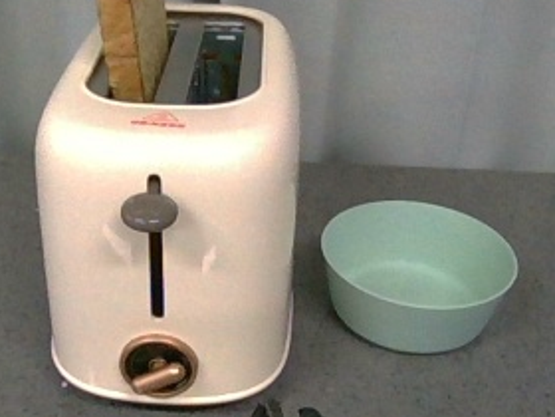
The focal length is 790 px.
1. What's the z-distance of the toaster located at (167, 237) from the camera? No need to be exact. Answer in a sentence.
Measured from the camera, the toaster located at (167, 237) is 0.35 meters away.
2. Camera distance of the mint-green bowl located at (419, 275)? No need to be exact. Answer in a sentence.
The camera sees the mint-green bowl located at (419, 275) at a depth of 0.54 meters.
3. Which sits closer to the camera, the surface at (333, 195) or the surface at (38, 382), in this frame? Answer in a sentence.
Of the surface at (333, 195) and the surface at (38, 382), nearest the camera position is the surface at (38, 382).
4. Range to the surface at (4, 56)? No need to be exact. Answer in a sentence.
Relative to the camera, the surface at (4, 56) sits at a depth of 0.65 meters.
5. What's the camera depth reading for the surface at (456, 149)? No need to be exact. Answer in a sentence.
By my estimate, the surface at (456, 149) is 0.70 meters from the camera.
